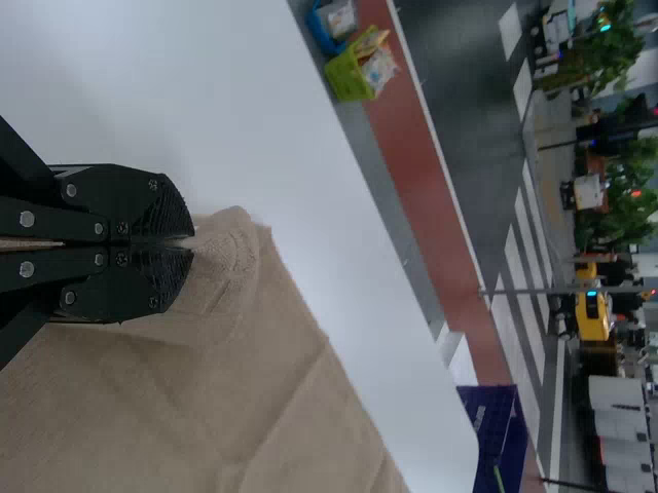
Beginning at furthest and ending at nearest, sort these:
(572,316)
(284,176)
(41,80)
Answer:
(572,316) → (284,176) → (41,80)

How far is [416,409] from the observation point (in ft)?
1.889

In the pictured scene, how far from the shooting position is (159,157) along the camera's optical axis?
294 millimetres

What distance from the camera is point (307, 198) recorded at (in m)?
0.427

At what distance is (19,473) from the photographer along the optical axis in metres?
0.209

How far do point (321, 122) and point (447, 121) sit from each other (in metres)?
3.154

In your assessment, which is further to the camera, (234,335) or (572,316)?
(572,316)

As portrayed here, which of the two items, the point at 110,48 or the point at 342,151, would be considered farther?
the point at 342,151

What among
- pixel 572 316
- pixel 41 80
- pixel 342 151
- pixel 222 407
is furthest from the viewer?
pixel 572 316

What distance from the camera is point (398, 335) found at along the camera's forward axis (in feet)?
1.817

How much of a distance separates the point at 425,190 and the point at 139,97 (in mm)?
2630

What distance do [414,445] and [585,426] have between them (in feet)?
28.316

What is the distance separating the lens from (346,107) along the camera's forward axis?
2.060m

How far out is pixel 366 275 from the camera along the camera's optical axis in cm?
50.6

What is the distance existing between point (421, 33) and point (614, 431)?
7.554 m

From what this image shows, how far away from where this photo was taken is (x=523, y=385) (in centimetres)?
445.4

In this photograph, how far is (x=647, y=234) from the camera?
8692 mm

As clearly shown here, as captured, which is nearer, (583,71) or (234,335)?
(234,335)

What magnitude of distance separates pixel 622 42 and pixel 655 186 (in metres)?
3.409

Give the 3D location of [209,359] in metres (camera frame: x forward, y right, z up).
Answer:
(0.307, -0.091, -0.090)

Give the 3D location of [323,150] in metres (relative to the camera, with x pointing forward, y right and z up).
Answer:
(0.458, -0.006, 0.105)

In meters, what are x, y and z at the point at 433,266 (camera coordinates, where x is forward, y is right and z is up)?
(2.753, 0.716, -0.163)

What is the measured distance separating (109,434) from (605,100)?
10510 millimetres
